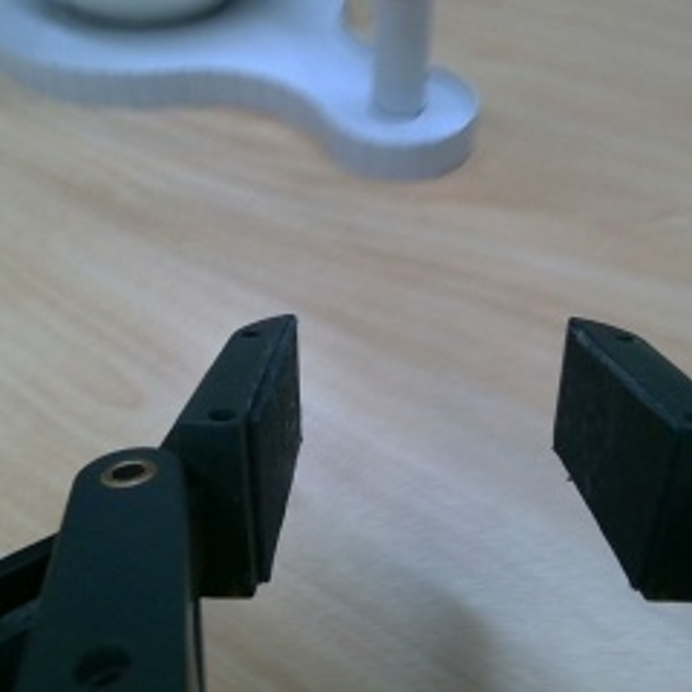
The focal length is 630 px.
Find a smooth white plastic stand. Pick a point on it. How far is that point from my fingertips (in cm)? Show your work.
Where the fingertips would meet: pixel (429, 382), depth ≈ 11.2 cm
Smooth white plastic stand: pixel (272, 59), depth ≈ 24.6 cm
Forward = object depth - fingertip depth = 24.6 - 11.2 = 13.4 cm
Right of the fingertips ≈ -5.1 cm
Down from the fingertips ≈ -11.9 cm
Distance = √(forward² + right² + down²) = √(13.4² + (-5.1)² + (-11.9)²) = 18.6 cm
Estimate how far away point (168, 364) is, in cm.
16.5
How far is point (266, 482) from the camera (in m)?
0.078
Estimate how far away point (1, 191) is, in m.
0.209
